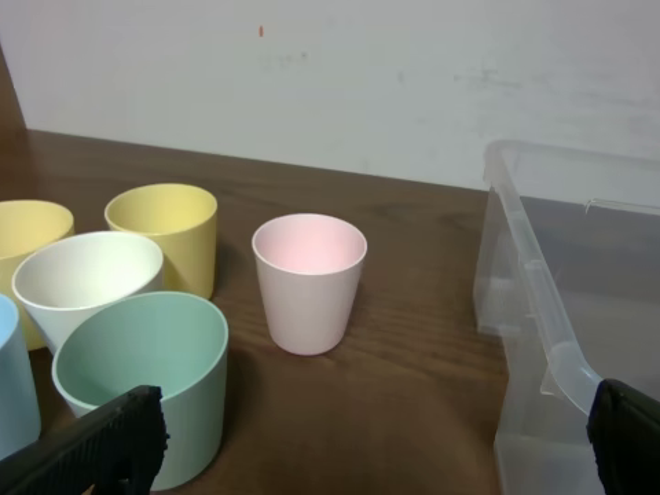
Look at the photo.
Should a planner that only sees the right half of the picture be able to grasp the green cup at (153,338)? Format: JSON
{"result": "no"}
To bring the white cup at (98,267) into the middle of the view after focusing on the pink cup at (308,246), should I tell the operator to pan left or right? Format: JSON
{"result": "left"}
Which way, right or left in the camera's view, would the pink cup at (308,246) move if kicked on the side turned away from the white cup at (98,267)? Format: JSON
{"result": "left"}
